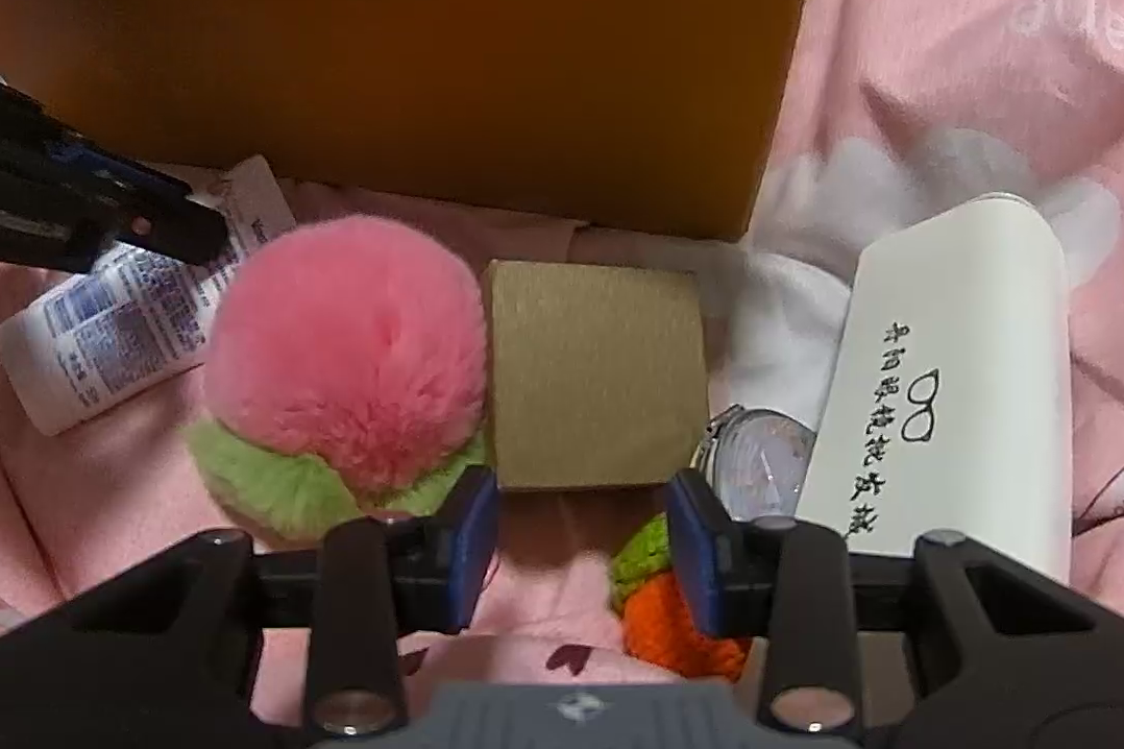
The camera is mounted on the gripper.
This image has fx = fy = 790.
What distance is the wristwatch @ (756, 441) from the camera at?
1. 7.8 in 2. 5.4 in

1

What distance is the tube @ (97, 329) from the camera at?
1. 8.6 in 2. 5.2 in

1

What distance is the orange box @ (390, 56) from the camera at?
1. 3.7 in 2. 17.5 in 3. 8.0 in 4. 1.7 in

3

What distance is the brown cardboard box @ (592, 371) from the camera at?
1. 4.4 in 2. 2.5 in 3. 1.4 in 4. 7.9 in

4

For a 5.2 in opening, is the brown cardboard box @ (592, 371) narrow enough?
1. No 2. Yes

2

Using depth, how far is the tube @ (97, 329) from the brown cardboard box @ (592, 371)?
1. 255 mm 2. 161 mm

2

